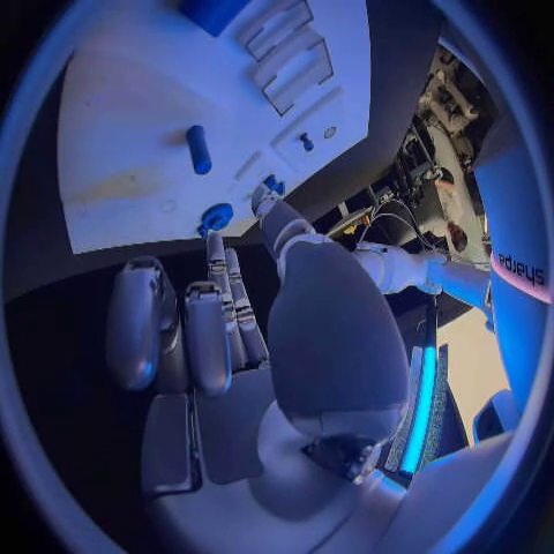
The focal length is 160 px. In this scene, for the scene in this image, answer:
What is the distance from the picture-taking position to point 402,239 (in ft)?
3.985

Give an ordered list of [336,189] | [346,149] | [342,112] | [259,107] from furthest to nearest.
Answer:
1. [336,189]
2. [346,149]
3. [342,112]
4. [259,107]

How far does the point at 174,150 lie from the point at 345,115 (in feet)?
0.777

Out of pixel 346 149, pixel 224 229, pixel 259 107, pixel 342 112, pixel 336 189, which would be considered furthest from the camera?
pixel 336 189

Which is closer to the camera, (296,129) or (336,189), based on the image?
(296,129)

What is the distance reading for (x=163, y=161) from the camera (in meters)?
0.121

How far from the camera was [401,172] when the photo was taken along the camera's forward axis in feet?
1.430

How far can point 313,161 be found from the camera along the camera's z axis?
0.257 m

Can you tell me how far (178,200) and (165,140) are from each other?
0.088m

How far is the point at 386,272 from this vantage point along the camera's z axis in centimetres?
32.5

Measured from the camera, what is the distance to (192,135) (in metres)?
0.106

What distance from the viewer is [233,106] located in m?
0.113

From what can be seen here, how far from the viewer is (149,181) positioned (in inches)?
5.10

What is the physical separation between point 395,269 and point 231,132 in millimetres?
423

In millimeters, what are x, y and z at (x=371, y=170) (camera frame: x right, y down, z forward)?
(330, -288, 415)

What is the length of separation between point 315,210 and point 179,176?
0.522 meters

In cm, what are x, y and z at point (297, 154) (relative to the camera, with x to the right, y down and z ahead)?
(3.9, -15.9, 22.0)

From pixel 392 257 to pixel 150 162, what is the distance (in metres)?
0.494

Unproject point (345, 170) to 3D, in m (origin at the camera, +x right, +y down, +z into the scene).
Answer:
(0.194, -0.228, 0.352)

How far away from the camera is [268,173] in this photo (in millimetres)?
236

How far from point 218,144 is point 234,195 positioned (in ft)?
0.350

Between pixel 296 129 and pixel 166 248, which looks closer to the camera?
pixel 296 129
